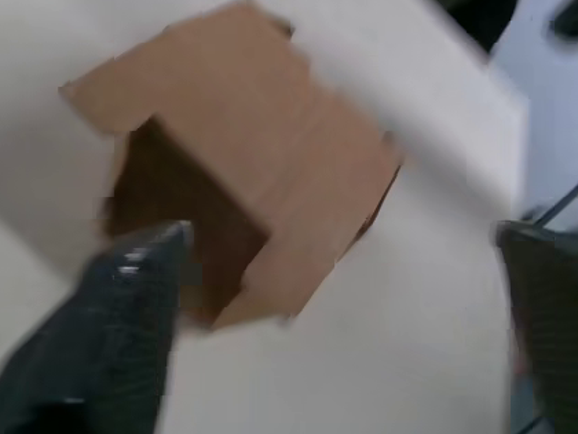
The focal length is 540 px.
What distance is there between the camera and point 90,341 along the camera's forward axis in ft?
0.20

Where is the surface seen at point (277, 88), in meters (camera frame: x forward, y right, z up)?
(0.220, -0.005, 0.053)

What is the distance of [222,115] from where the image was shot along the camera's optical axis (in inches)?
7.64

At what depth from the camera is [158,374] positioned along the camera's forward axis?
3.21 inches

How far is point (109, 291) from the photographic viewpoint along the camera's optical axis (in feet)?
0.23

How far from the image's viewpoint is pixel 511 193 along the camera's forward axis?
47.7cm

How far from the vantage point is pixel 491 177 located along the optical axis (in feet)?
1.56

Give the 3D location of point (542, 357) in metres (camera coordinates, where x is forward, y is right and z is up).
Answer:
(0.084, 0.039, -0.022)

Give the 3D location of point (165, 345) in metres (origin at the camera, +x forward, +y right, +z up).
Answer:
(0.085, -0.019, -0.020)

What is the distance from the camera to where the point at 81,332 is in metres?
0.06

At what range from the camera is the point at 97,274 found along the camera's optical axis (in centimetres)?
7.4

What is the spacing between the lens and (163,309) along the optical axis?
83 millimetres
